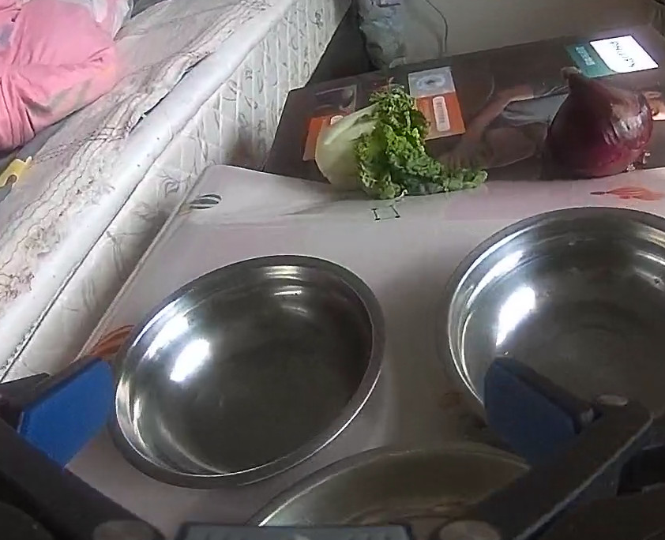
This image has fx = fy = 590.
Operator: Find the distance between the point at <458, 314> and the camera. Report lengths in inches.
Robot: 12.4 in
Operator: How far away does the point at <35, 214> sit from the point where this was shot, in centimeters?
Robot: 53.2 cm
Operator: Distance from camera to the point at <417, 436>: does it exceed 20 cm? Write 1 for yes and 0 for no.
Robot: 1
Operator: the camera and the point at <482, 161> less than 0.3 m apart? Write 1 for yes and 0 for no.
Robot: 0
